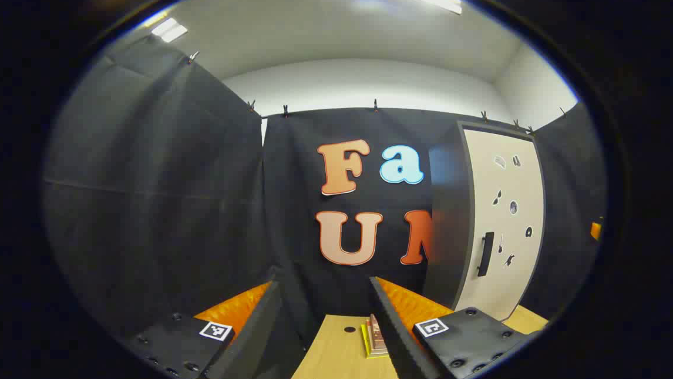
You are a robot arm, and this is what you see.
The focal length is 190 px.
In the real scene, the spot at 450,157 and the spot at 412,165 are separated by 39 cm, point to point.
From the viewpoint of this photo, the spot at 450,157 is 57 cm away.
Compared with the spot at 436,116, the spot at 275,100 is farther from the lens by 56 cm.
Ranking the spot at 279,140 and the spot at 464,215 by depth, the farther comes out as the spot at 279,140.
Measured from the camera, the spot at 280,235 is 99 cm away.
